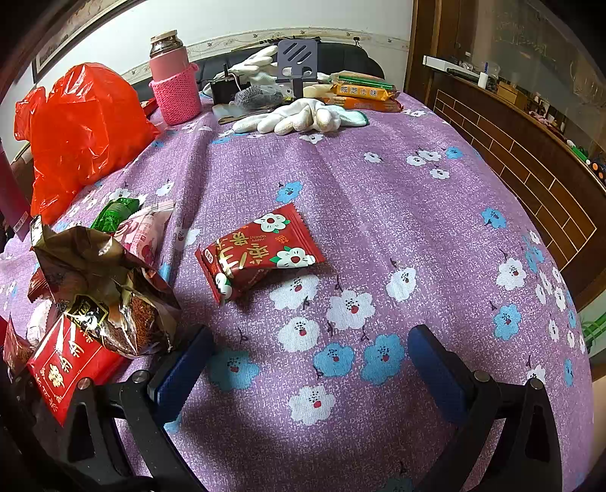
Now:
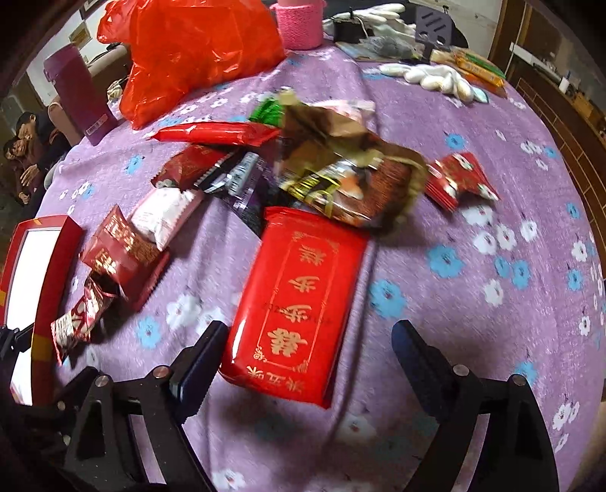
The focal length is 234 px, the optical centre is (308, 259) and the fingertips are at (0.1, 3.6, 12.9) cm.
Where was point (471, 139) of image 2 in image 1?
[314, 179]
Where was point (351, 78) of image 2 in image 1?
[190, 153]
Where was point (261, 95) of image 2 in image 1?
[113, 194]
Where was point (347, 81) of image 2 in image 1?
[186, 157]
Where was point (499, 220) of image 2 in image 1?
[341, 285]
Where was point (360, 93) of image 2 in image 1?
[188, 172]
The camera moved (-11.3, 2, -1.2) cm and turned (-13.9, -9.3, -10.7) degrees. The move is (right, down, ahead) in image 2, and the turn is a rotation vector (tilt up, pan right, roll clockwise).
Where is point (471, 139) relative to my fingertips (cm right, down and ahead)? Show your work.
Match in image 1: (314, 179)
Lens distortion: too large to triangulate
Depth by eye ≈ 17.0 cm
Right of the camera ≈ 16.5 cm
Down from the camera ≈ -12.3 cm
From the fingertips = (right, down, depth) - fingertips = (16.5, -12.3, 17.0) - (0.1, 3.6, 12.9) = (16.4, -15.9, 4.1) cm
Would the fingertips close on that exact spot? no
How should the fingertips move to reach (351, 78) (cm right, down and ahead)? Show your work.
Match in image 1: (190, 153)
Lens distortion: too large to triangulate
Depth by eye ≈ 19.7 cm
Right of the camera ≈ 4.7 cm
Down from the camera ≈ -20.1 cm
From the fingertips = (right, down, depth) - fingertips = (4.7, -20.1, 19.7) - (0.1, 3.6, 12.9) = (4.6, -23.7, 6.8) cm
Would the fingertips close on that exact spot? no
